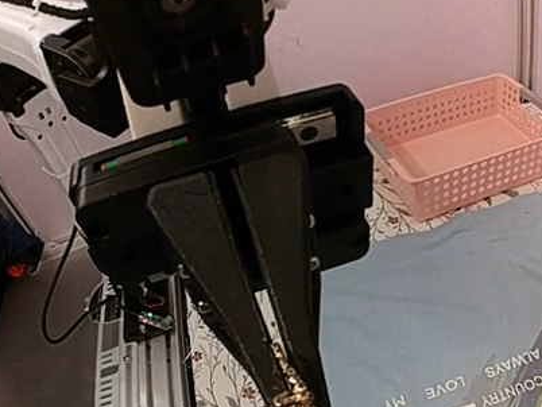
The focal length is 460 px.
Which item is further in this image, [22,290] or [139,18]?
[22,290]

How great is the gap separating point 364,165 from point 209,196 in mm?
59

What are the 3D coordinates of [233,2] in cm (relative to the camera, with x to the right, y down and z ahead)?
(-0.8, -4.2, 9.0)

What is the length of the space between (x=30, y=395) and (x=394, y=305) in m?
0.527

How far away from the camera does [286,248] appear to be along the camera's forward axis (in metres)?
0.119

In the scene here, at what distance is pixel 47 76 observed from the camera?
281 millimetres

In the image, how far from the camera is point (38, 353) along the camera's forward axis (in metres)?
0.630

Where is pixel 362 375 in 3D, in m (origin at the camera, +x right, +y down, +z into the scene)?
(0.097, 0.186, 0.469)

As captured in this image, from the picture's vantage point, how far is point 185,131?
0.148 meters

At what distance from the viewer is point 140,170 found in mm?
135

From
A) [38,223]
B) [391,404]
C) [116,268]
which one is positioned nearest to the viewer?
[116,268]

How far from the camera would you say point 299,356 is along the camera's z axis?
0.107 metres

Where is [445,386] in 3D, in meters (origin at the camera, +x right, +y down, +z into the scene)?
(0.180, 0.189, 0.429)

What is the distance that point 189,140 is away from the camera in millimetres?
145

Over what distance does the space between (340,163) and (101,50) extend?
156 millimetres

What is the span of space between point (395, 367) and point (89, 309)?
0.465 metres

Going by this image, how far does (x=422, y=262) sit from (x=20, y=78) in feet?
1.688

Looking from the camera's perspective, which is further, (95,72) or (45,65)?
(45,65)

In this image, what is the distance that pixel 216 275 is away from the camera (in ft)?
0.383

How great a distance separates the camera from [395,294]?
21.23 inches

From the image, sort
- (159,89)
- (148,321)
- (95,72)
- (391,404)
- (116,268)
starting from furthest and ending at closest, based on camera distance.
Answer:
(148,321) → (391,404) → (95,72) → (116,268) → (159,89)

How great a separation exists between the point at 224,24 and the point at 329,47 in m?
0.687

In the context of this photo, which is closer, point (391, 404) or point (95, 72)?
point (95, 72)
